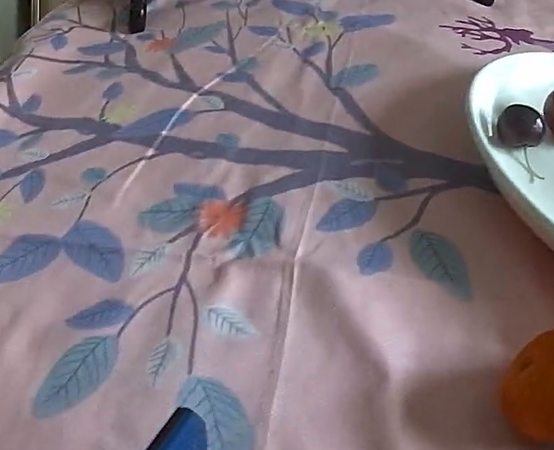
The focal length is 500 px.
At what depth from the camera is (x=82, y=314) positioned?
217 mm

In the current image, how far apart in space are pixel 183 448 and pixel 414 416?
10.7cm

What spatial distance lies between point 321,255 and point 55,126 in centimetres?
22.4

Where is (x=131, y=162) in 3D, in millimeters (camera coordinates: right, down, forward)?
(-89, -38, 293)

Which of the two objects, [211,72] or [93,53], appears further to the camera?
[93,53]

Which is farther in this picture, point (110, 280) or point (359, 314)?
point (110, 280)

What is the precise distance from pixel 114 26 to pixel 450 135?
34.1 cm

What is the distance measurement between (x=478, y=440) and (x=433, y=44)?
12.72 inches

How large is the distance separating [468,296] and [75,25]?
437 mm

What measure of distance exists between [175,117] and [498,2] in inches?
15.93

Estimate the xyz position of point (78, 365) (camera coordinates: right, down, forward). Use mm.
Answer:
(-87, 57, 198)

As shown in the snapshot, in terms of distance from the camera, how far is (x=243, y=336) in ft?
0.674

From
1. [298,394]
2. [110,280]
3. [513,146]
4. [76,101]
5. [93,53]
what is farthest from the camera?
[93,53]

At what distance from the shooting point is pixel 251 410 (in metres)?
0.182

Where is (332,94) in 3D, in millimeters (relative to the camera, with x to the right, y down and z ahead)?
(35, -90, 336)

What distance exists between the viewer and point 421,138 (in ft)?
0.973

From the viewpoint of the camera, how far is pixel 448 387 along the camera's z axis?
18.4 centimetres

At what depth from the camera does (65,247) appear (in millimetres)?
247

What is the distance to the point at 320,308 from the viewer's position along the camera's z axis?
213mm

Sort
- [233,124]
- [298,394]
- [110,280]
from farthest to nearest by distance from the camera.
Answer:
[233,124] > [110,280] > [298,394]

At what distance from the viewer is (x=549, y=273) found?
22.2 cm

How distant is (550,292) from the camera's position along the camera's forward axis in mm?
214

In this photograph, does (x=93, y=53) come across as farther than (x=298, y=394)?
Yes
